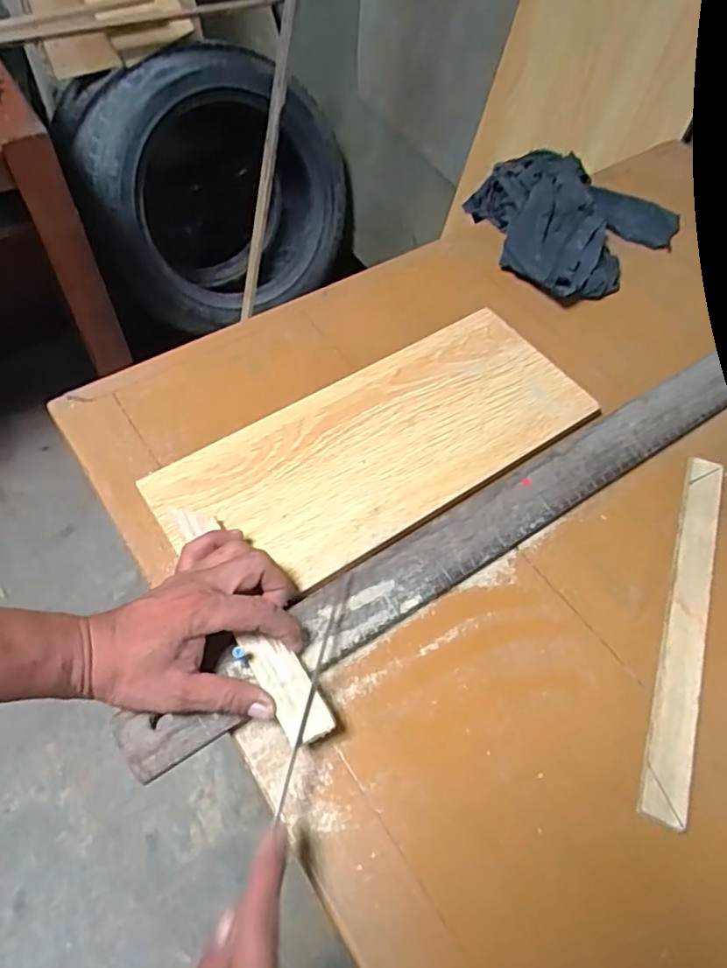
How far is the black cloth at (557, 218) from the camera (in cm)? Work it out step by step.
Endpoints: (501, 162), (657, 250)
Actual size ≈ 20.3 cm
Apparent size = √((657 - 501)² + (250 - 162)²) = 179 px
Focal length ≈ 640 px
Distance = focal length × actual size / apparent size = 640 × 20.3 / 179 = 72.6 cm
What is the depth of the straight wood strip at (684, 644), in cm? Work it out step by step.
Endpoints: (706, 459), (661, 824)
Actual size ≈ 26.7 cm
Apparent size = √((706 - 661)² + (824 - 459)²) = 368 px
Distance = focal length × actual size / apparent size = 640 × 26.7 / 368 = 46.4 cm
